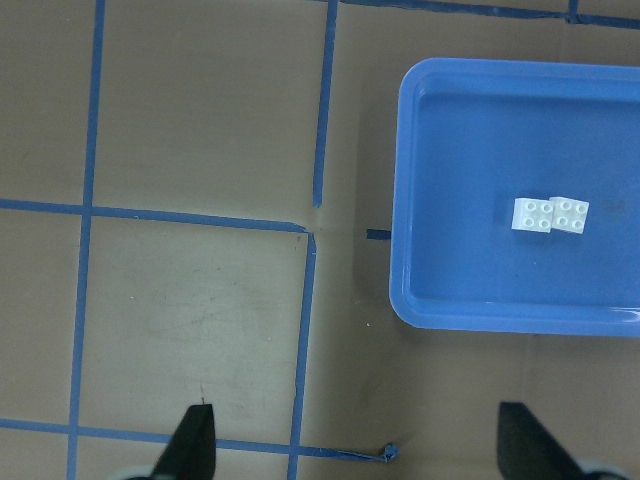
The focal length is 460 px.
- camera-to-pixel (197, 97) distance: 19.1 in
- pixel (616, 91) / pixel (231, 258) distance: 16.8 in
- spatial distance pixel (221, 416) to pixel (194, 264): 6.6 in
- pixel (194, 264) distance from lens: 19.4 in
